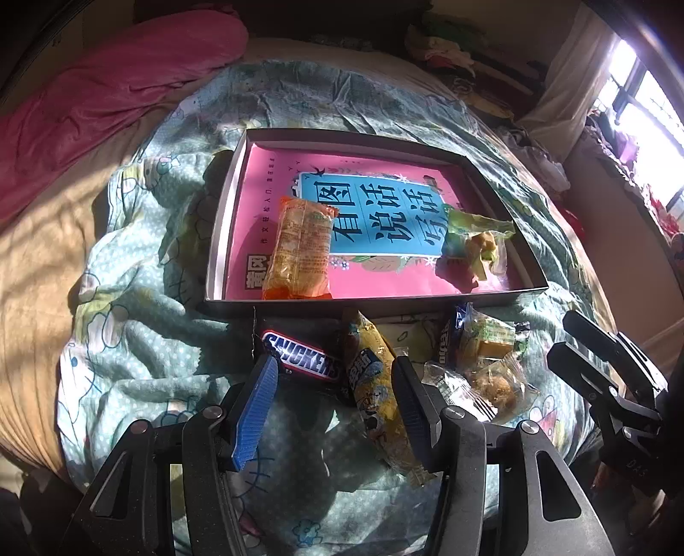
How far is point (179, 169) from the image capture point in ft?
0.707

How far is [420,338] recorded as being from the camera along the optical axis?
0.188m

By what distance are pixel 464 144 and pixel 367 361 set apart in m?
0.506

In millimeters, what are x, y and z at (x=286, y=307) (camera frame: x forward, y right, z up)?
(155, -30, -9)

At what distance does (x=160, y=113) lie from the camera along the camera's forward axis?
0.339m

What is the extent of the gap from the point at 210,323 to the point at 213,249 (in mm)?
52

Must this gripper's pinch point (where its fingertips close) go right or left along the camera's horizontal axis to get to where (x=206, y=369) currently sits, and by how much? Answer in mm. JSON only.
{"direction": "left", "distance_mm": 81}

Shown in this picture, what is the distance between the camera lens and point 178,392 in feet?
0.431

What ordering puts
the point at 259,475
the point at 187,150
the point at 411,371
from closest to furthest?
1. the point at 411,371
2. the point at 259,475
3. the point at 187,150

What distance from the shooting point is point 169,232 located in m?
0.204

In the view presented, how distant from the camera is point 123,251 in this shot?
0.551 feet

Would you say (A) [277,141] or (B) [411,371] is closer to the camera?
(B) [411,371]

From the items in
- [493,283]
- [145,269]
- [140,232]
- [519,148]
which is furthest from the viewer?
[519,148]

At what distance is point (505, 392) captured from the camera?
13.5 cm

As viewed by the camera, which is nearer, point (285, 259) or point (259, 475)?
point (259, 475)

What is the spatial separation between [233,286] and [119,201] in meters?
0.181

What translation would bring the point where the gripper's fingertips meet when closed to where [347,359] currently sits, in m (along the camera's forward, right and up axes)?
(0.024, 0.007, -0.005)

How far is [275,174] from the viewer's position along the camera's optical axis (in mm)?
253

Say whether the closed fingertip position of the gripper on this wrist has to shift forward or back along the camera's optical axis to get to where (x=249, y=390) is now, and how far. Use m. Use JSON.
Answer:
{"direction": "back", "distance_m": 0.041}

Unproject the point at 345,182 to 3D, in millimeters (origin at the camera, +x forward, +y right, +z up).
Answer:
(265, 9, 118)

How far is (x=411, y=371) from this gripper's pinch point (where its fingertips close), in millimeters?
42

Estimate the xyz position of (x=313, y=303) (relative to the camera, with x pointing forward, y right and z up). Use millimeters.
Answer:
(155, -14, -6)

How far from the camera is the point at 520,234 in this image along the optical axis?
0.242 m

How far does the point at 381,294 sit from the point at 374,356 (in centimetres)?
6.5

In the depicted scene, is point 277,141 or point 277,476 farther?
point 277,141

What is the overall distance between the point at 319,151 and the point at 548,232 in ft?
1.140

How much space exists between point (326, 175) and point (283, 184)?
51 mm
